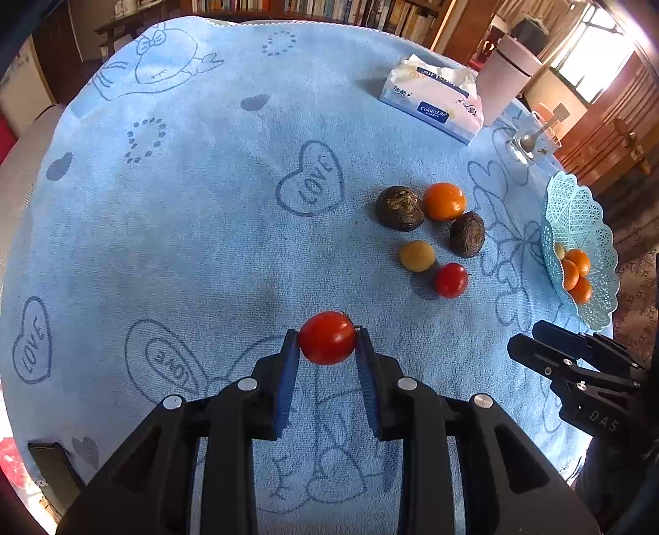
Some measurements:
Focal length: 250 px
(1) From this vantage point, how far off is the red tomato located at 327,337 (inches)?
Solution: Around 4.5 inches.
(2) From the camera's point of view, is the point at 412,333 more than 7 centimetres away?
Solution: Yes.
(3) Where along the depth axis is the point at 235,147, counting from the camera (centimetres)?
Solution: Roughly 20.0 centimetres.
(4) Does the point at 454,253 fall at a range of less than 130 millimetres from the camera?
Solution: No.
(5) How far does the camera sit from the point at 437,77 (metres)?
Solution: Depth: 0.219 metres.
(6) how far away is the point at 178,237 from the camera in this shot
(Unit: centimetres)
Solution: 17.1 centimetres from the camera.
